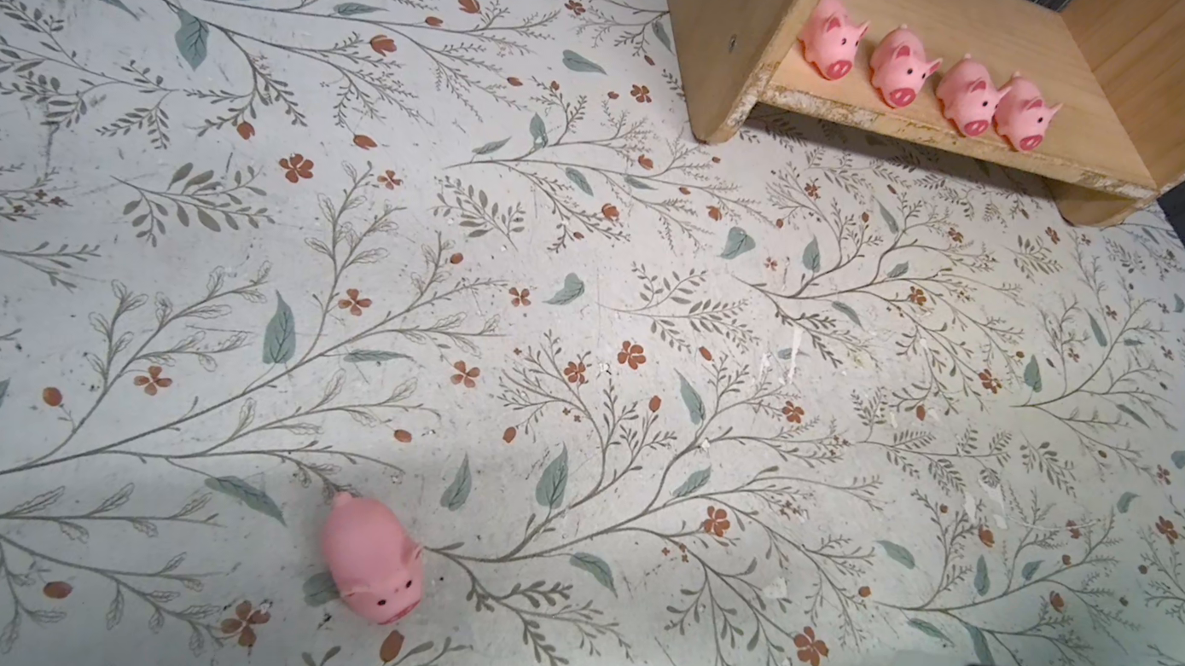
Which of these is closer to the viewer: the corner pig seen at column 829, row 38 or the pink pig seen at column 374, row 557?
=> pink pig
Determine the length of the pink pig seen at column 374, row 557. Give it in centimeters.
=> 5
